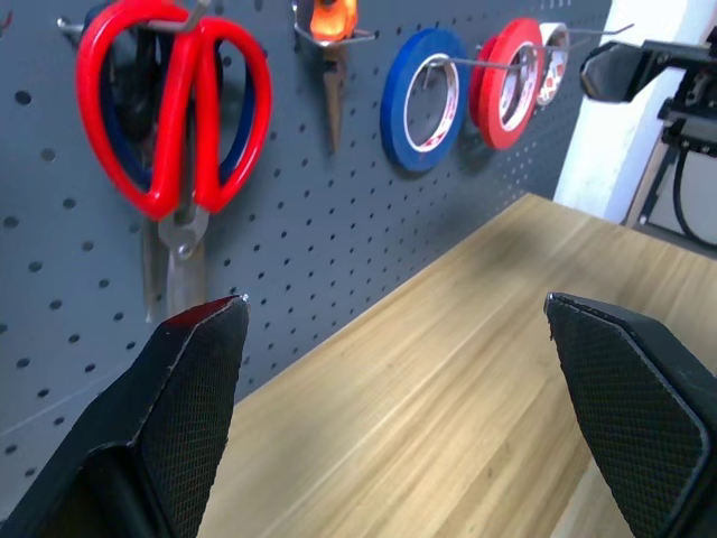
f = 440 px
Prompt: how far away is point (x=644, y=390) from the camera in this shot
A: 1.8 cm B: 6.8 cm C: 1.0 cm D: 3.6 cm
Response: B

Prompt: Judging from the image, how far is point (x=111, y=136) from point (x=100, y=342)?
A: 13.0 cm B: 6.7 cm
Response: A

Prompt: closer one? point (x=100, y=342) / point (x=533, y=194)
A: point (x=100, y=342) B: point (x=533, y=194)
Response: A

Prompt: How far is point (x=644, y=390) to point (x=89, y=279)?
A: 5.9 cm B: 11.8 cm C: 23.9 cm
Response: C

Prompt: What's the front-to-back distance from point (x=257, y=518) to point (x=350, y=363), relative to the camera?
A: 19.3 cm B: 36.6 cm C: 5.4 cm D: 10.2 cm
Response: D

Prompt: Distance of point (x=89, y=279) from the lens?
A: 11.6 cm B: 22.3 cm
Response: B

